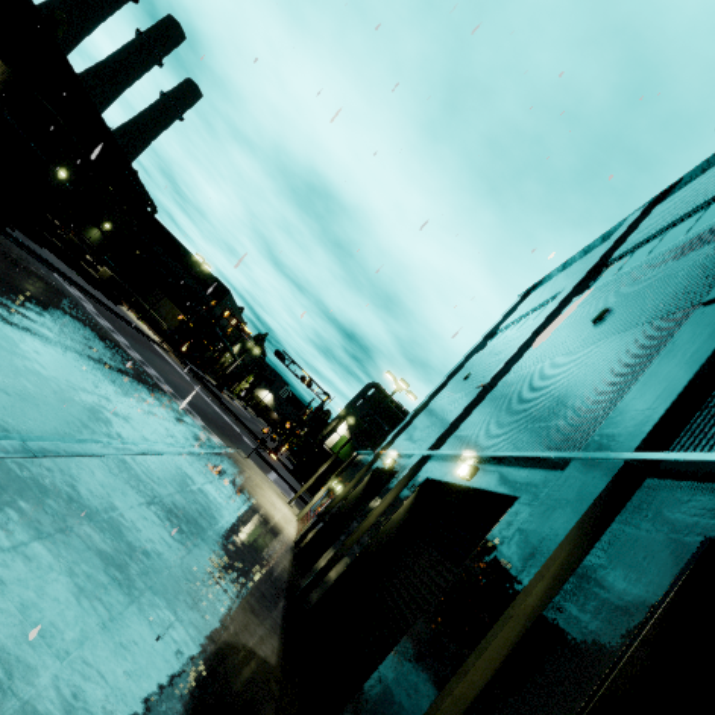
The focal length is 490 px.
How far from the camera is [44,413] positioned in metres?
9.21

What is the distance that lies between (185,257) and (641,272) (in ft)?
208

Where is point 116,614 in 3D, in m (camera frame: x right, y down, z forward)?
(-2.82, 2.97, 5.53)

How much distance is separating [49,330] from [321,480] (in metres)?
44.7

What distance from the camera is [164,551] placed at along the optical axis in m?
8.11

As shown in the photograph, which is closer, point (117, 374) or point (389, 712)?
point (389, 712)

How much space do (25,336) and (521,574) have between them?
13.1 m

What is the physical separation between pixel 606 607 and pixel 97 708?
4.32 m

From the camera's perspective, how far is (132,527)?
779 cm

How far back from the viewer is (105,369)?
17483 mm

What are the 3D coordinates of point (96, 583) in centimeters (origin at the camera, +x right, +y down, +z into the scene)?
(-314, 269, 566)

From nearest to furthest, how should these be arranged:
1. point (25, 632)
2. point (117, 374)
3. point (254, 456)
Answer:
point (25, 632) < point (117, 374) < point (254, 456)

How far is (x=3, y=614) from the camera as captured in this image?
4.10m

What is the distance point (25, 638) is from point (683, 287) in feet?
30.8

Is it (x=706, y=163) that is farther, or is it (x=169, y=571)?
(x=706, y=163)

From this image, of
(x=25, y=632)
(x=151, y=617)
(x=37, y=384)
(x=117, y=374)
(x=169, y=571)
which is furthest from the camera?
(x=117, y=374)

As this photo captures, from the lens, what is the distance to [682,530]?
12.9ft

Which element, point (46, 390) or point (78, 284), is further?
point (78, 284)

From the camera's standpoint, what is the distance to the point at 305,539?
19175 millimetres

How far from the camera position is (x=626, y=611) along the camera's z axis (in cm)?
373

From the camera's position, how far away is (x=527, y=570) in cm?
470

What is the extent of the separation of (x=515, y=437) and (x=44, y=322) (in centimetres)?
1498

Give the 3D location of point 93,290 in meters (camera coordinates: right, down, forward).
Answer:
(-20.61, -5.21, 35.83)
